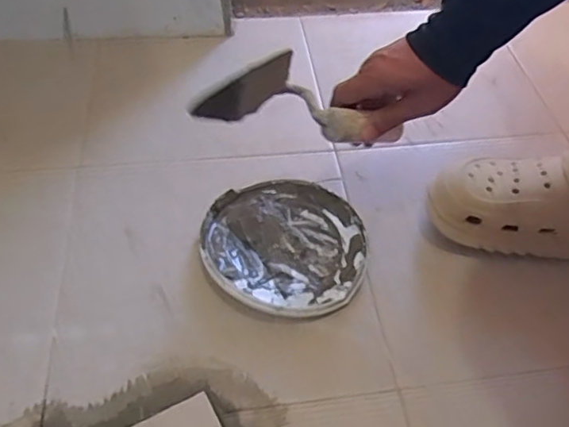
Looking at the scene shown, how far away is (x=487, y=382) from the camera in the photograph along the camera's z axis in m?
0.498

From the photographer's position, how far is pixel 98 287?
544 mm

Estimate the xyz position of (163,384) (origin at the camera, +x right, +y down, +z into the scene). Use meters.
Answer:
(-0.104, 0.146, 0.491)

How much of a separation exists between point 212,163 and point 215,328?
21.2 centimetres

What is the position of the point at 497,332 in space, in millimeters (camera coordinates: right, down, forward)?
(204, 113, 533)

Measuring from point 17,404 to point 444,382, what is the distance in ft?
1.187

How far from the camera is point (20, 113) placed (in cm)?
69.6

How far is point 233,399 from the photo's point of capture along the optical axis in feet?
1.592

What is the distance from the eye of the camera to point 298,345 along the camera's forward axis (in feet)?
1.694

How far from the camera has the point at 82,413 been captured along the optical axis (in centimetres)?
47.4

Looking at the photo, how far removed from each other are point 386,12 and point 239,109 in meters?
0.476

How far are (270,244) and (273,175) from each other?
0.352ft

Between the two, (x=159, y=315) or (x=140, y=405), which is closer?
(x=140, y=405)

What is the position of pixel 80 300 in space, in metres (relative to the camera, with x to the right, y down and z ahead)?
(-0.191, 0.081, 0.536)

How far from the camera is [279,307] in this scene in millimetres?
516

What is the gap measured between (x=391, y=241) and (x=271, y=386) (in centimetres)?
19.6

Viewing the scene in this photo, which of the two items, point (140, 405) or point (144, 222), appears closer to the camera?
point (140, 405)

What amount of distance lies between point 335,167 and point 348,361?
0.779 feet

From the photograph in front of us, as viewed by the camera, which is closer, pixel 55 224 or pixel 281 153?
pixel 55 224

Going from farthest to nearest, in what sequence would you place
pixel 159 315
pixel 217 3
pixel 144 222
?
1. pixel 217 3
2. pixel 144 222
3. pixel 159 315

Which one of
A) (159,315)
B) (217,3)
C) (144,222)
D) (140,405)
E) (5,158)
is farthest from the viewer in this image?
(217,3)

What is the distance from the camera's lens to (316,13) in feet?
2.835

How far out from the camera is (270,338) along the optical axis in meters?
0.520
